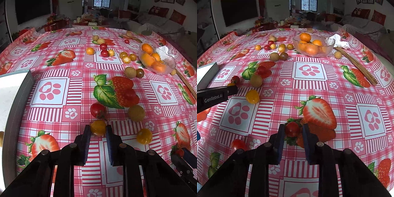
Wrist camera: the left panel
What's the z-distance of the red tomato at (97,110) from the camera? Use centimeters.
12.5 centimeters
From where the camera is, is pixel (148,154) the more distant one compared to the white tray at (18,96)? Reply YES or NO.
NO
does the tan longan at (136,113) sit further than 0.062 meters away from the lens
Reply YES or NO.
YES
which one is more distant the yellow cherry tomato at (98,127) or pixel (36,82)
pixel (36,82)
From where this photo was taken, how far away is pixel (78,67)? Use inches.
8.0 inches
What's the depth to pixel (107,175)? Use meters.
0.090 meters
